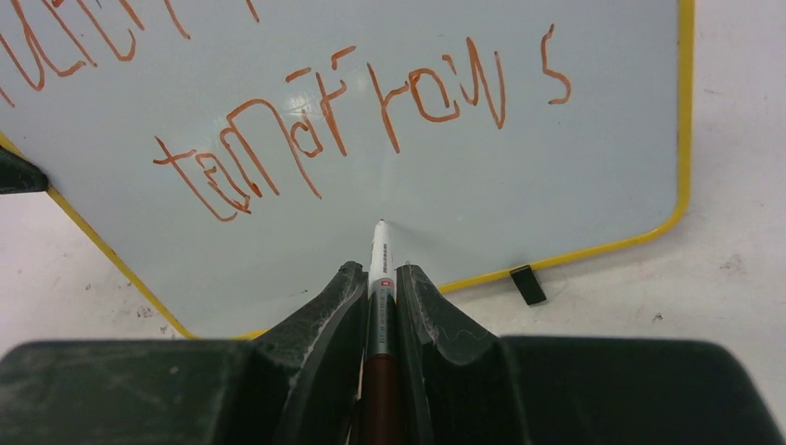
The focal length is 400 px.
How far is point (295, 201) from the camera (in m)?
0.24
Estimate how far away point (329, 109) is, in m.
0.20
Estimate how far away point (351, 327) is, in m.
0.09
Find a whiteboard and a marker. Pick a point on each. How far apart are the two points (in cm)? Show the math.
Whiteboard: pixel (325, 122), depth ≈ 20.9 cm
Marker: pixel (380, 414), depth ≈ 8.5 cm
Difference in the image plane ≈ 9.8 cm
Depth difference = 20.9 - 8.5 = 12.4 cm
Distance = sqrt(difference in the image plane^2 + depth difference^2) = sqrt(9.8^2 + 12.4^2) = 15.8 cm
